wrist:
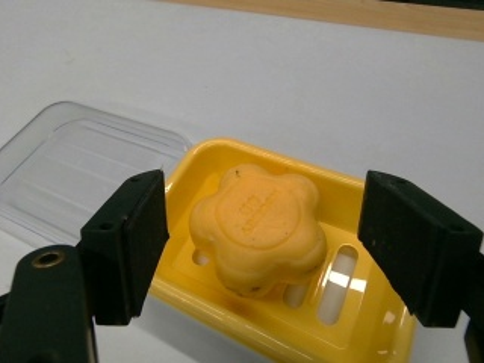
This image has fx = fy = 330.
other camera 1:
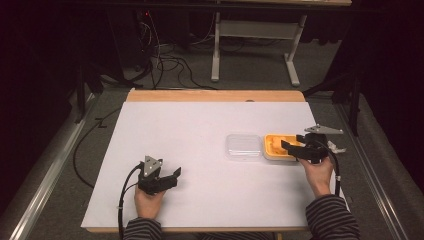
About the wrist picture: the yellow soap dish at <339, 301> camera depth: 16.0cm
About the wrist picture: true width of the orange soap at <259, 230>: 6.1cm
